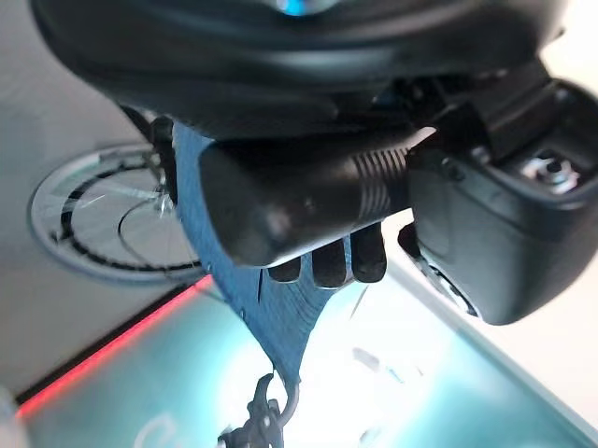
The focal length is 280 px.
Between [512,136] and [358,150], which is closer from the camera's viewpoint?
[512,136]

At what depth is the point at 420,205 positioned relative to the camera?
0.077 meters

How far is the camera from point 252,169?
0.075 meters

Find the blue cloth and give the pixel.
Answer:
(270,316)

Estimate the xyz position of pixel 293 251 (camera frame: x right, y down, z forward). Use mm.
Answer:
(-5, 5, 77)

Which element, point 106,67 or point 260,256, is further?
point 260,256

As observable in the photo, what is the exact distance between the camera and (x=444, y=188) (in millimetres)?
67

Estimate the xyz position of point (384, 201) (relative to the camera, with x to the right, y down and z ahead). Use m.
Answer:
(0.022, -0.010, 0.087)

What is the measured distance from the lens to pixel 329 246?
0.145 metres

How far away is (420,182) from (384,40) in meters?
0.035

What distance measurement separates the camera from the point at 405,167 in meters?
0.086

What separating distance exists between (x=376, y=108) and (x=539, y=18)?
0.032 meters

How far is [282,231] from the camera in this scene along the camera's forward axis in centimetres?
7.2

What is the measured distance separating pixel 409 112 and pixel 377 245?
8.5 centimetres

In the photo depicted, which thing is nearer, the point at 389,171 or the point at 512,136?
the point at 512,136

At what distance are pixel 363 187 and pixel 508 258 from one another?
0.039 metres

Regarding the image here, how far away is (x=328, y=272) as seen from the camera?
14.5cm

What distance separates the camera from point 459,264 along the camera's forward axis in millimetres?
77
